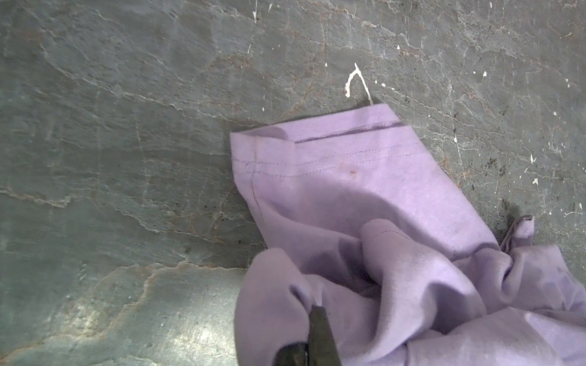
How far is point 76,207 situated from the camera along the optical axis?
125 millimetres

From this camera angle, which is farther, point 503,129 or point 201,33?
point 503,129

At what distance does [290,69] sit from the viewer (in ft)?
0.54

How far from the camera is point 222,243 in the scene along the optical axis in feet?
0.48

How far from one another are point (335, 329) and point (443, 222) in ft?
0.47

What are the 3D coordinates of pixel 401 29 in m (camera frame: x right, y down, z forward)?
(0.089, -0.117, 0.200)

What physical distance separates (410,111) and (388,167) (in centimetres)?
5.5

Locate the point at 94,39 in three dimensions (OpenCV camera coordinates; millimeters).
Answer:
(-96, -66, 129)

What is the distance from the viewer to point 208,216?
145mm

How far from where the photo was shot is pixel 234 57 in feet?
0.50

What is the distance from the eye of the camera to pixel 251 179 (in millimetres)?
145

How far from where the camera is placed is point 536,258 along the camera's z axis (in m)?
0.21

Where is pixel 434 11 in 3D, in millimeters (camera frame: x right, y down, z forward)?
(124, -141, 214)

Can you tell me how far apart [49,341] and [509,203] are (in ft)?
1.19

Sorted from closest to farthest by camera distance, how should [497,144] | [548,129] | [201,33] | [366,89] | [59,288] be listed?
[59,288], [201,33], [366,89], [497,144], [548,129]

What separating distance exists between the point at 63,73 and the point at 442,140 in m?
0.26

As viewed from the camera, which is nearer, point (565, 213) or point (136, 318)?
point (136, 318)

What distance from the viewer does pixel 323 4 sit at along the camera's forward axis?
175 mm

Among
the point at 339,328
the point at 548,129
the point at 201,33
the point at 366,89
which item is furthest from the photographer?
the point at 548,129

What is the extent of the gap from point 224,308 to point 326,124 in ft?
0.41

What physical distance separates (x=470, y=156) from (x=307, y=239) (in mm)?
186

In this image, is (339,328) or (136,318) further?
(136,318)

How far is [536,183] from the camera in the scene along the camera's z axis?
26.8 centimetres
